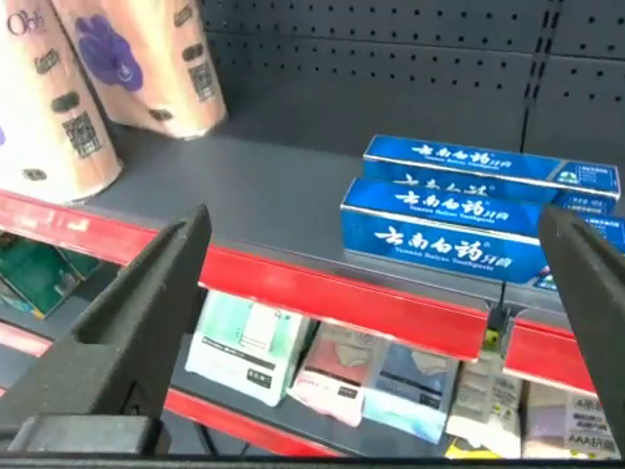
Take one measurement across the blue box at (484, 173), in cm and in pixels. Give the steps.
Real size ≈ 17.4 cm
Opposite edges: (364, 157), (618, 191)
Apparent size = √((618 − 364)² + (191 − 157)²) = 256 px
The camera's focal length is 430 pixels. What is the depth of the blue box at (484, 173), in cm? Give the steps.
Depth = focal length × real size ÷ apparent size = 430 × 17.4 ÷ 256 = 29.2 cm
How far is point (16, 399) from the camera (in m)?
0.070
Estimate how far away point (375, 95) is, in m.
0.489
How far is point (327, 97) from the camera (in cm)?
49.2
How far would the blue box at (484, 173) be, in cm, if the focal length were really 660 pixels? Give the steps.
Depth = focal length × real size ÷ apparent size = 660 × 17.4 ÷ 256 = 44.9 cm
